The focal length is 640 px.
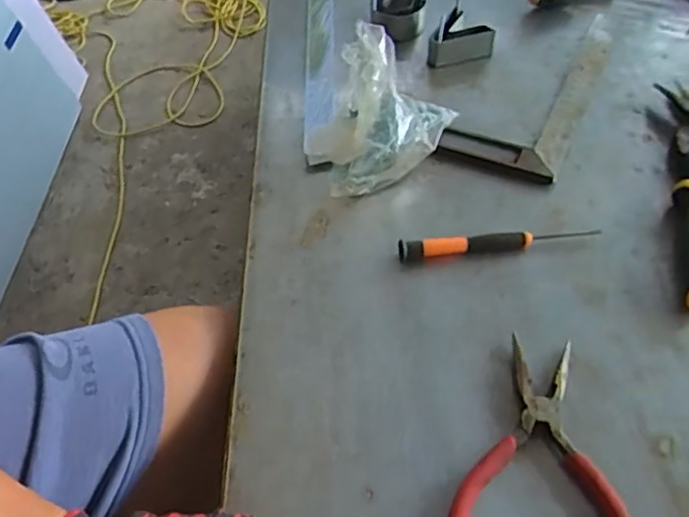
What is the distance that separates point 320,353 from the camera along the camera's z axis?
1.419 feet

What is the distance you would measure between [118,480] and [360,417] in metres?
0.153

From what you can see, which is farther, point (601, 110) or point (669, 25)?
point (669, 25)

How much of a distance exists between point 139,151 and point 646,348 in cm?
150.6

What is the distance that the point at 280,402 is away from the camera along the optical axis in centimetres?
41.2

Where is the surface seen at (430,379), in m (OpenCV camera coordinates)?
(0.055, 0.078, 0.414)

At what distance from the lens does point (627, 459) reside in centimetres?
37.2

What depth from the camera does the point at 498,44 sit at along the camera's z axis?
62.9 cm

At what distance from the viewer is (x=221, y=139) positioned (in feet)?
5.752

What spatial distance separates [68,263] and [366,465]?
1267 mm

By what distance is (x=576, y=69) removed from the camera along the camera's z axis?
604mm

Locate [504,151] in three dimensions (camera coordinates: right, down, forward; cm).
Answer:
(13.2, -8.8, 52.8)

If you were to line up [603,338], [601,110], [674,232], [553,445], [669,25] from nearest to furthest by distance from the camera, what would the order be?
[553,445], [603,338], [674,232], [601,110], [669,25]

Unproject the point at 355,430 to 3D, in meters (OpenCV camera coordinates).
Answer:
(0.007, 0.107, 0.397)

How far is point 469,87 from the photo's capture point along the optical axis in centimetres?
61.0

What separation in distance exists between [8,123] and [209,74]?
557mm

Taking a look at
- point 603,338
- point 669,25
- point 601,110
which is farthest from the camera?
point 669,25

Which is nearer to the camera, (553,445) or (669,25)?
(553,445)

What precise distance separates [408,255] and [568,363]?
134mm

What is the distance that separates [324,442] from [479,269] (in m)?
0.166

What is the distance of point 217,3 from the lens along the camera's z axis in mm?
2096

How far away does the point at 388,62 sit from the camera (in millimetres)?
522

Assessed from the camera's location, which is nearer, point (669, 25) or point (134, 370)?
point (134, 370)
